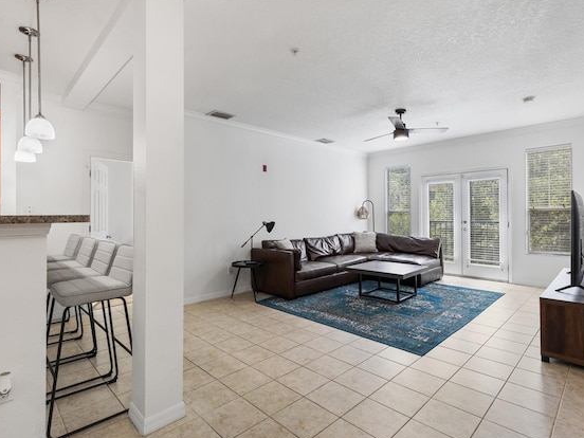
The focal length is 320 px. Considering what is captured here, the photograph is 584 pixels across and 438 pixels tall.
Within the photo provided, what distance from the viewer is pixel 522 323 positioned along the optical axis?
366 cm

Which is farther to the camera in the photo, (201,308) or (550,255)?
(550,255)

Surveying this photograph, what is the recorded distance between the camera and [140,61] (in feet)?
6.31

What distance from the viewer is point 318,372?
2559mm

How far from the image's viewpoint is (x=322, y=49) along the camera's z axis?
9.57ft

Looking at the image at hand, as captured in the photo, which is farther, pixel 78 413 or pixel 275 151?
pixel 275 151

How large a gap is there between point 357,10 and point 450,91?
2.16 m

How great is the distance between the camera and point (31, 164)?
3.93m

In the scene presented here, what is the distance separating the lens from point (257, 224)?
18.1ft

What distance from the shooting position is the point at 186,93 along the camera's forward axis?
12.9 feet

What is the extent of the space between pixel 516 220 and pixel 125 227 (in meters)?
6.54

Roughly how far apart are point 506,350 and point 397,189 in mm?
4853

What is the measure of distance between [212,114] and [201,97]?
673mm

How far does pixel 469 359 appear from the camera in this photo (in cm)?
278

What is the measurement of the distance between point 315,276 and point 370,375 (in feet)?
8.13

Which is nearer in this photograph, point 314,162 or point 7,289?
point 7,289

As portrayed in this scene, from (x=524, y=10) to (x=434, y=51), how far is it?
73cm

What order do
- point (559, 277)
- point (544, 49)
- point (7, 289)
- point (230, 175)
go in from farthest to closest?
point (230, 175) → point (559, 277) → point (544, 49) → point (7, 289)

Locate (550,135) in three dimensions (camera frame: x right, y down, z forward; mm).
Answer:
(4340, -1393, 5272)

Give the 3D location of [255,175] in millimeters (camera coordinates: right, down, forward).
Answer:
(-634, -762, 5497)

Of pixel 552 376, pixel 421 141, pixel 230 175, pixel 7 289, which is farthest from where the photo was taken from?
pixel 421 141

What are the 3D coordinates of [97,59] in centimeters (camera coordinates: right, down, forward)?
(-182, -149, 297)

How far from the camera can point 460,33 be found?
105 inches
